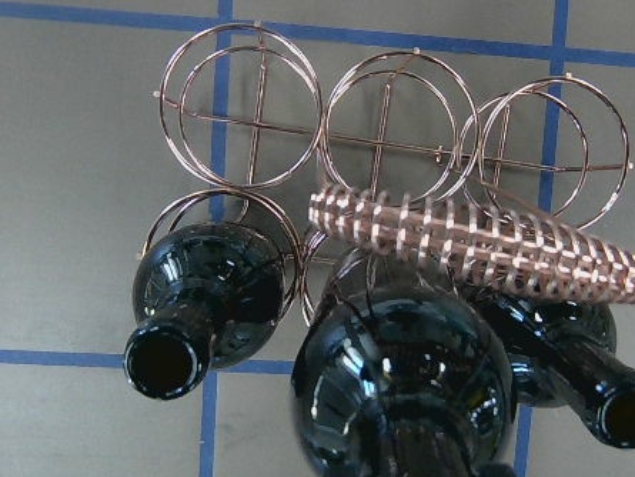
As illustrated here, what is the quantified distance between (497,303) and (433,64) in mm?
211

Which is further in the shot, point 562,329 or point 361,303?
point 562,329

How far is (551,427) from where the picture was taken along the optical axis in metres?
0.49

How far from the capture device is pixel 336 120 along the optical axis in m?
0.47

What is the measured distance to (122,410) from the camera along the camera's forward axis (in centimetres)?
49.1

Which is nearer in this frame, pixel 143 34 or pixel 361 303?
pixel 361 303

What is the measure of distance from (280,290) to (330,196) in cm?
16.5

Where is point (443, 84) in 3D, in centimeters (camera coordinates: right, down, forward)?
(8.9, -10.9, 46.7)

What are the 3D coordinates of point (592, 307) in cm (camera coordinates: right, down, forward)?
(13.0, 3.3, 30.1)

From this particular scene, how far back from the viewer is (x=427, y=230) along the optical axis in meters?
0.15

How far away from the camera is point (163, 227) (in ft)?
1.57

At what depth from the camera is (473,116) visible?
1.499 ft

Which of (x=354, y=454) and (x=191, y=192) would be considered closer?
(x=354, y=454)

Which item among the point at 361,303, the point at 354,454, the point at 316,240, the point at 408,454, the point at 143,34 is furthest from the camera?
the point at 143,34

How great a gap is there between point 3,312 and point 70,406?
3.22 inches

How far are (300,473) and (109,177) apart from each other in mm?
256

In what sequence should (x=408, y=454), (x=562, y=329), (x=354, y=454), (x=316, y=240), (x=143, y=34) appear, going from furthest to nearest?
(x=143, y=34) > (x=316, y=240) > (x=562, y=329) > (x=354, y=454) > (x=408, y=454)

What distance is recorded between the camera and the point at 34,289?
48.3 cm

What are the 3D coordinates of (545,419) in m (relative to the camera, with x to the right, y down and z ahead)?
(0.175, 0.139, 0.491)

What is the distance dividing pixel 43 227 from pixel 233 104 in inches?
6.22

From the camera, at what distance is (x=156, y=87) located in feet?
1.54

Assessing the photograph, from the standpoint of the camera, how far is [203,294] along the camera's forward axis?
0.27 m

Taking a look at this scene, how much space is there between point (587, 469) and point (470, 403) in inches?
14.86
